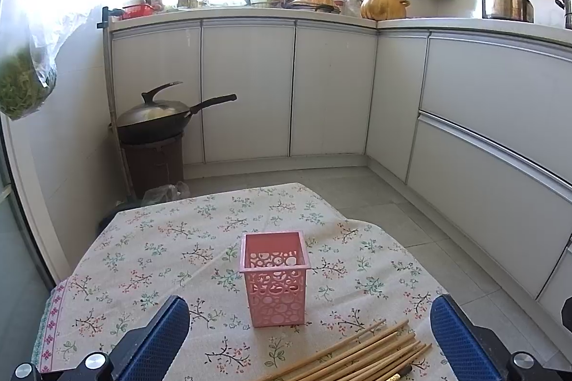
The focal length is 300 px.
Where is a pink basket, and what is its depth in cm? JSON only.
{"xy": [269, 296], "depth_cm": 34.2}
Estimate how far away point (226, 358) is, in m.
0.32
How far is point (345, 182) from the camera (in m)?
1.43
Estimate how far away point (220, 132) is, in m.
1.27
